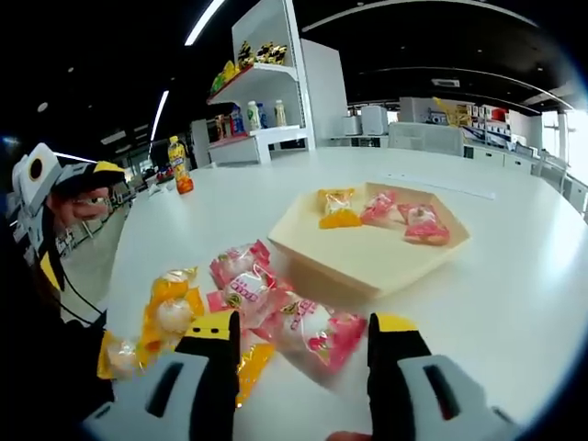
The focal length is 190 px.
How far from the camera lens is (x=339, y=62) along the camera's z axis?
2609 millimetres

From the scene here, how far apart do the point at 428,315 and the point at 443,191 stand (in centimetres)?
30.3

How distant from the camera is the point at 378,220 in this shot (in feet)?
0.742

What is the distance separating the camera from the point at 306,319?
0.351 feet

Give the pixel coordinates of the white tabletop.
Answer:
(514,285)

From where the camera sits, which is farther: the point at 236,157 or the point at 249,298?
the point at 236,157

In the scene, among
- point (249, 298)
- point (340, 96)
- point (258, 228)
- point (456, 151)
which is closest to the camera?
point (249, 298)

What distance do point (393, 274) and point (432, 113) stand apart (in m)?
7.304

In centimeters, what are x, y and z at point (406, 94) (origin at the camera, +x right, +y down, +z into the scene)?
(314.0, -383.4, 429.1)

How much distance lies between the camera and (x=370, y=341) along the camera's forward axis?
81mm

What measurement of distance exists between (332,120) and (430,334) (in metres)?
3.114

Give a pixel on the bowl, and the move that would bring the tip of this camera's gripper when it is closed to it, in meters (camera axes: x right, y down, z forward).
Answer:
(367, 253), offset (0.054, -0.024, 0.056)

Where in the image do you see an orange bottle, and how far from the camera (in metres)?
(181, 165), 0.574 metres

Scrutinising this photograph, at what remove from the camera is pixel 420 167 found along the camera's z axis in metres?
0.489

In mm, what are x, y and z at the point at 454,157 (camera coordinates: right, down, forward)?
(675, -283, 631)

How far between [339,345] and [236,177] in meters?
0.670

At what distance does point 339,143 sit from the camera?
283.6cm

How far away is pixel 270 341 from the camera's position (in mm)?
106

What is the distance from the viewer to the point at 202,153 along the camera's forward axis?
6.065 meters

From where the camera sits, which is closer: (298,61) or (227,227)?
(227,227)
